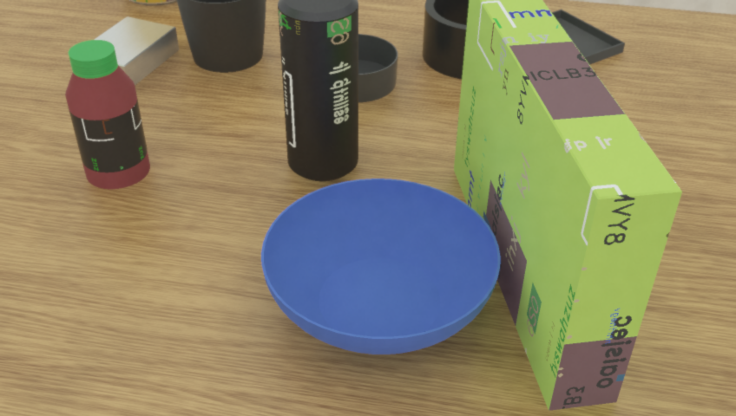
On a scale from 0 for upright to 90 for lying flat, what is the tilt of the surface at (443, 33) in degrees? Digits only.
0
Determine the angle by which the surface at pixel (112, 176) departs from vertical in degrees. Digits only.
1
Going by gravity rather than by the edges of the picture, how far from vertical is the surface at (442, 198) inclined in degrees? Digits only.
9
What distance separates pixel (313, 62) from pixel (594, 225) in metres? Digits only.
0.25
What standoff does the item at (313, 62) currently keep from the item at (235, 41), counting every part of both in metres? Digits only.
0.13
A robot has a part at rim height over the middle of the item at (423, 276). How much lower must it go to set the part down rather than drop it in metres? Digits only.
0.04
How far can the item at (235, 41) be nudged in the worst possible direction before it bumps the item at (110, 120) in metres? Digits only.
0.12
